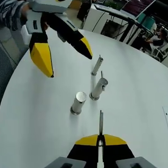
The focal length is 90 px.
what depth is the surface at 75,118 at
(a) 19.8 centimetres (b) 35.9 centimetres (c) 64.8 centimetres
Answer:
(a) 19.8 centimetres
what depth is the surface at 40,141 at
(a) 14.9 centimetres (b) 8.0 centimetres
Answer:
(a) 14.9 centimetres
what depth is the surface at 135,27 at
(a) 67.4 centimetres (b) 145.5 centimetres
Answer:
(b) 145.5 centimetres
what depth is the surface at 147,62 at
(a) 73.3 centimetres (b) 49.9 centimetres (c) 23.1 centimetres (d) 34.0 centimetres
Answer:
(b) 49.9 centimetres
what depth is the surface at 121,70 at
(a) 12.2 centimetres (b) 7.2 centimetres (c) 34.8 centimetres (d) 20.6 centimetres
Answer:
(c) 34.8 centimetres
